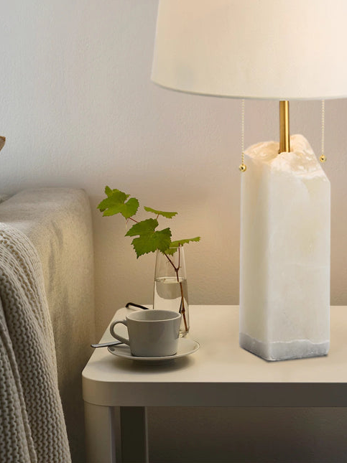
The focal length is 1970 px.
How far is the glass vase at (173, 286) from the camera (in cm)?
315.4
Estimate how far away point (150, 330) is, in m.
3.009
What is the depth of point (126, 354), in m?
3.039
